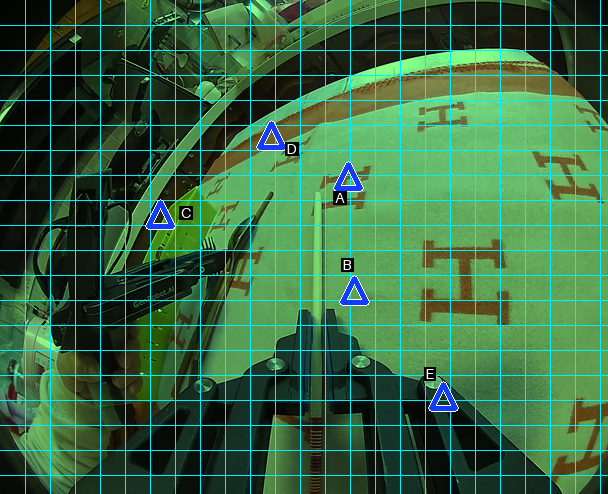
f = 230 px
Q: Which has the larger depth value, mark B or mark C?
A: I think mark C.
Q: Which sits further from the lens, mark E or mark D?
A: That's mark D.
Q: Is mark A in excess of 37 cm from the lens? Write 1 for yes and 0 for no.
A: 0
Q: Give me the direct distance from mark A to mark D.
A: 23.0 cm or so.
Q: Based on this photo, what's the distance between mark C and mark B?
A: Close to 56.5 cm.
